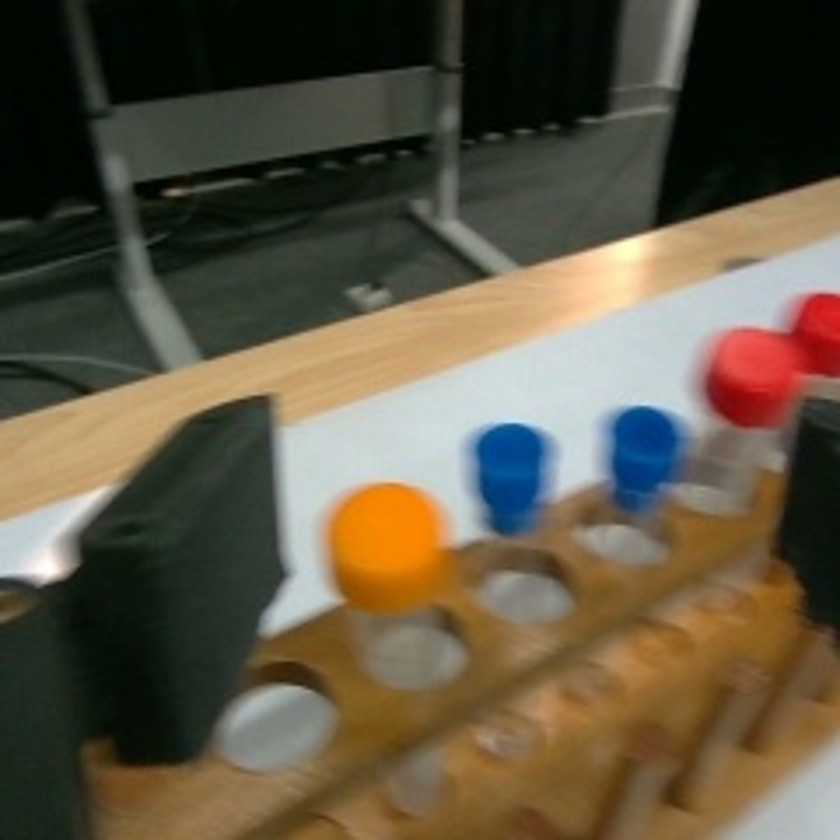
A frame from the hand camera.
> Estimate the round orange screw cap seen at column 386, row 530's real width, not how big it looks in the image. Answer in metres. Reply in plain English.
A gripper closing on the round orange screw cap seen at column 386, row 530 needs an opening of about 0.018 metres.
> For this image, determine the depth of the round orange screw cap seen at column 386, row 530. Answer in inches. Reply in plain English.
From the viewpoint of this photo, the round orange screw cap seen at column 386, row 530 is 5.0 inches away.
